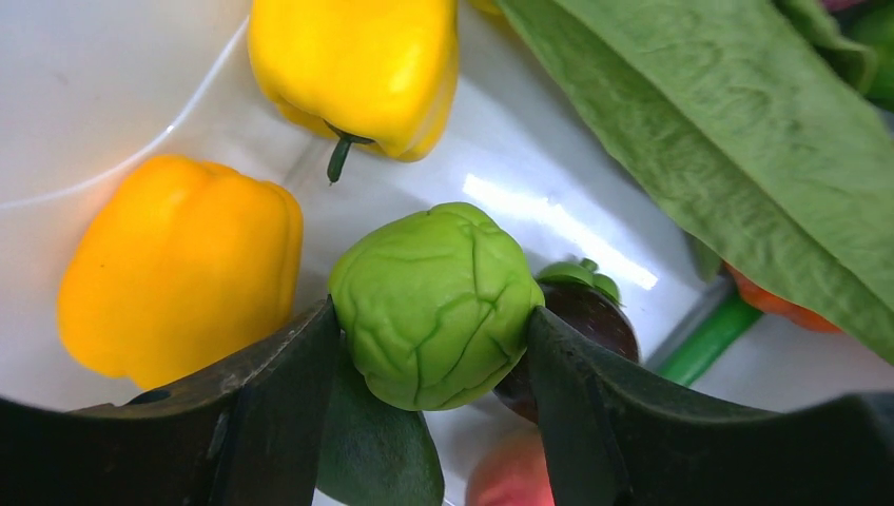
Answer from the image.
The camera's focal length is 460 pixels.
### What does the wrinkled green toy vegetable near (435, 300) measure across?
0.059 m

### From the camera, how far is the wrinkled green toy vegetable near (435, 300)?
0.124 m

